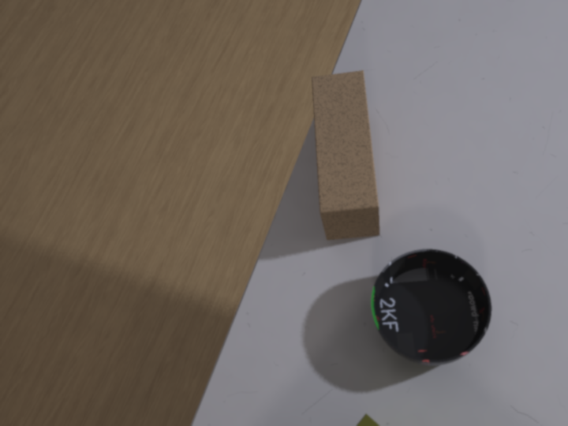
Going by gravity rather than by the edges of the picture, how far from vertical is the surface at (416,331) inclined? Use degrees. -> 90°
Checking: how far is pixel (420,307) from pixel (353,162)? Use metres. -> 0.120m
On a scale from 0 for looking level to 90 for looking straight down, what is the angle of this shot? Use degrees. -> 63°
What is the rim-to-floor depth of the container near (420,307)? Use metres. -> 0.027m
